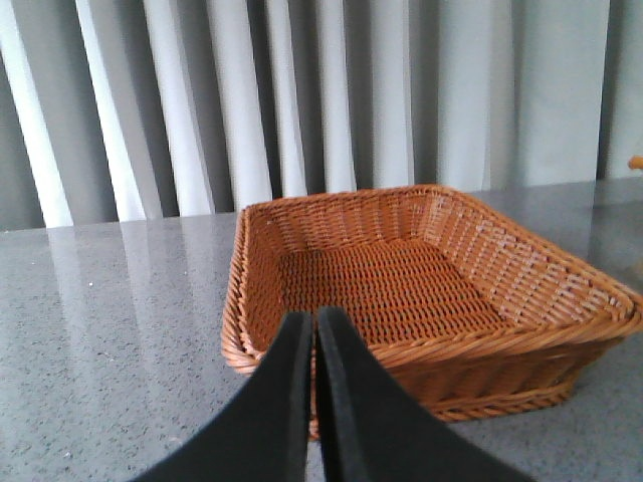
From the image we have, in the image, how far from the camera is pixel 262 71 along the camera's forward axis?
731 millimetres

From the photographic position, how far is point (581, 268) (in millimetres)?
331

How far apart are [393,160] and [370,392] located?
27.93 inches

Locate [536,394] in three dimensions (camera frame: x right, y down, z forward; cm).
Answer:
(12.7, 10.4, 29.4)

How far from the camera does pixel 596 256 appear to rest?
0.52 m

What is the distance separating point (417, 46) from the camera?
2.355 ft

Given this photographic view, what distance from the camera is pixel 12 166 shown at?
2.467 ft

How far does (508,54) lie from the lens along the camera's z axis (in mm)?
720

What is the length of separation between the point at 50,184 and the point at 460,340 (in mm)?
686

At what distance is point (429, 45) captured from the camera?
2.375 ft

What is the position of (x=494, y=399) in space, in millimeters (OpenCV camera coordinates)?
(101, 106, 291)

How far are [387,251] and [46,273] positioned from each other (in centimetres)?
39.0

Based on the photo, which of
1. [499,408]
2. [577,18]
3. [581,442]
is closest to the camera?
[581,442]

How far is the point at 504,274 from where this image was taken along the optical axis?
402 mm

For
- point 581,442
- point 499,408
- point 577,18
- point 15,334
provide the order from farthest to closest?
point 577,18, point 15,334, point 499,408, point 581,442

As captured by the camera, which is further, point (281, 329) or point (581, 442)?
point (581, 442)

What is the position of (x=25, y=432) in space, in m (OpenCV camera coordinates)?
(-0.185, 0.133, 0.308)

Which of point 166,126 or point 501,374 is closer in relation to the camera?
point 501,374

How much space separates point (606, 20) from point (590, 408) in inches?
23.64

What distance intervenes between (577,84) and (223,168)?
0.55 metres

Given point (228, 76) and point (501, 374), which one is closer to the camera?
point (501, 374)

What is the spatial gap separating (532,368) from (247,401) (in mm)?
246

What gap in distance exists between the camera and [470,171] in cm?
78.7
